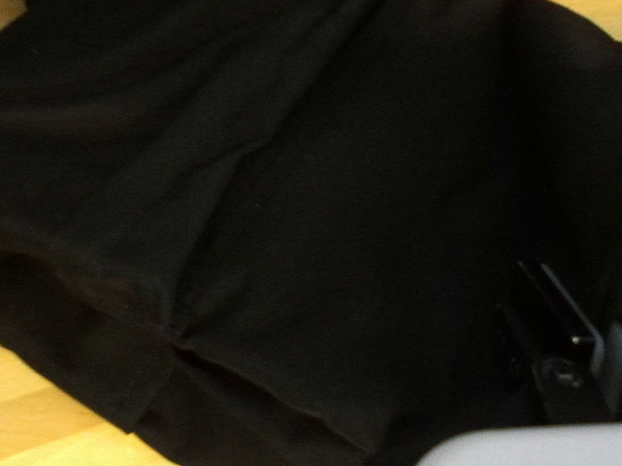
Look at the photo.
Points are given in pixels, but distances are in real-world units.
1. Give me the direct distance from the point at (163, 83) to the point at (253, 225).
6.9 centimeters
2. camera to the point at (72, 245) distance pls
19.0 centimeters
3. Tell me the distance between the point at (160, 451) and the point at (72, 245).
14.9 centimeters
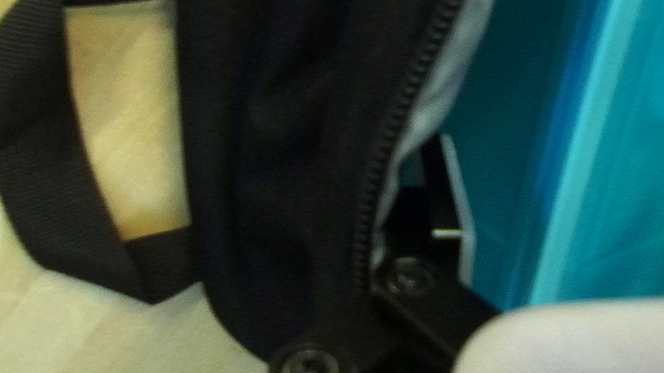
4. Give me the direct distance from the point at (32, 92) to the point at (241, 179).
6.3 centimeters
5. camera to the point at (52, 203) distance pls
19.8 centimeters
6. Tell me the distance between the point at (526, 356) and the point at (52, 203).
16.2 centimeters
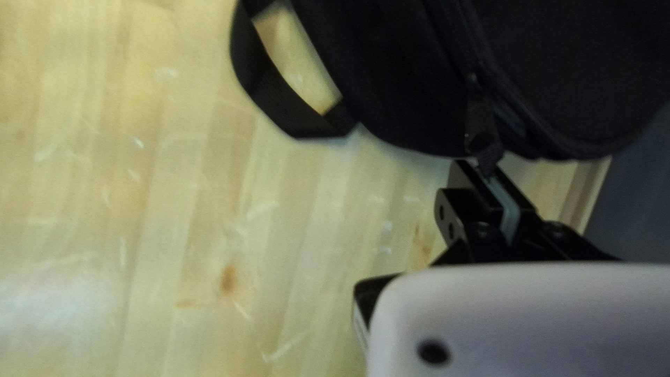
7. Give me the direct distance from the point at (487, 335) to the point at (168, 268).
22.0 centimeters
8. camera to the point at (188, 50) distance pls
21.1 centimeters
9. Tell me the distance between the point at (178, 146) and the point at (190, 115).
2.0 centimeters
